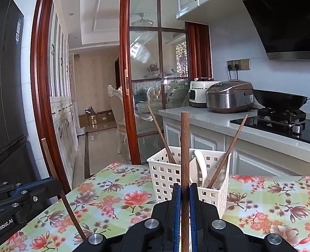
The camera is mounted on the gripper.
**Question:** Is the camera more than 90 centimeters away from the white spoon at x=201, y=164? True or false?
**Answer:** false

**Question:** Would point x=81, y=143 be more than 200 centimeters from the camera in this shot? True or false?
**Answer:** true

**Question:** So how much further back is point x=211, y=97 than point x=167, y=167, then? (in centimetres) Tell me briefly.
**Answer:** by 80.4 centimeters

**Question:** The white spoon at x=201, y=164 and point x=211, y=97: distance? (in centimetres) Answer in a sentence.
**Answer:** They're about 86.7 centimeters apart.

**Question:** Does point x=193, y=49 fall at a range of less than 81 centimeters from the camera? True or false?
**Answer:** false

